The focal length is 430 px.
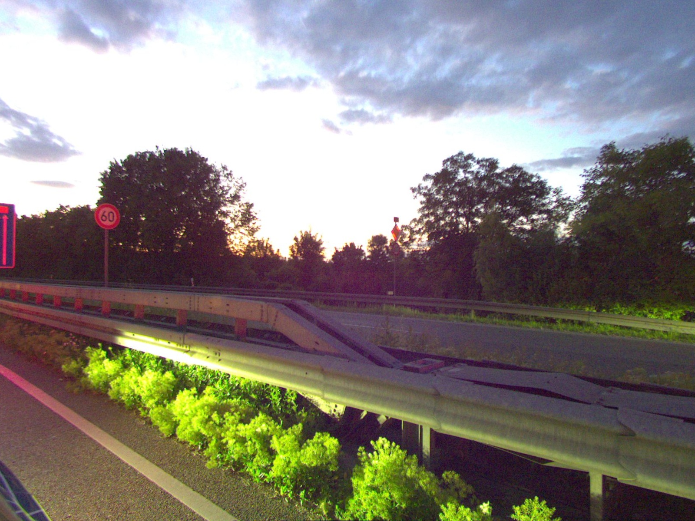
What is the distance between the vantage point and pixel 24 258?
65708 millimetres

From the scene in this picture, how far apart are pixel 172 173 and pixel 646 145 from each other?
1198 inches

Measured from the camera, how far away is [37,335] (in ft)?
26.7

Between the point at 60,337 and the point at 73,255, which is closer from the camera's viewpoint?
the point at 60,337

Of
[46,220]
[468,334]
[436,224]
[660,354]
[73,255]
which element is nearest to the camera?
[660,354]

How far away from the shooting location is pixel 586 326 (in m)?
13.4

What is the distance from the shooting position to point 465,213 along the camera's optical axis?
3315cm

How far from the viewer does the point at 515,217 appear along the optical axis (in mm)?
30923

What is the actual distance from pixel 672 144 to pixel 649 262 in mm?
4622

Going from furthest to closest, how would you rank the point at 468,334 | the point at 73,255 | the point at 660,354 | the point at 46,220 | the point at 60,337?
the point at 46,220 > the point at 73,255 > the point at 468,334 > the point at 660,354 > the point at 60,337

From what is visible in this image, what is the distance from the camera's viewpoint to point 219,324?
7.88 meters

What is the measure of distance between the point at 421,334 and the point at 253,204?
3036 centimetres

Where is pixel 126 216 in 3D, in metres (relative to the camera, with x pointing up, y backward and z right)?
(3.56, -36.39, -18.66)

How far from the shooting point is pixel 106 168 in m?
37.3

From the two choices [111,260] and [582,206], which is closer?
[582,206]

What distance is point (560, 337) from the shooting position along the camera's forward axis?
445 inches

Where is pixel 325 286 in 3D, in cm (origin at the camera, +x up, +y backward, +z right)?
(-222, -3827, -189)

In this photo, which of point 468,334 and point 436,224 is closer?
point 468,334

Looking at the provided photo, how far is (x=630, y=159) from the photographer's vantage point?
1500cm

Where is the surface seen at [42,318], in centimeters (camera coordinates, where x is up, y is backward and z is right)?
(-109, -832, -589)

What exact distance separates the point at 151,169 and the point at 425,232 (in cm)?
2234

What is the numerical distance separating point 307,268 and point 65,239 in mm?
30678

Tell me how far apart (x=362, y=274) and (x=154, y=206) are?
17419mm
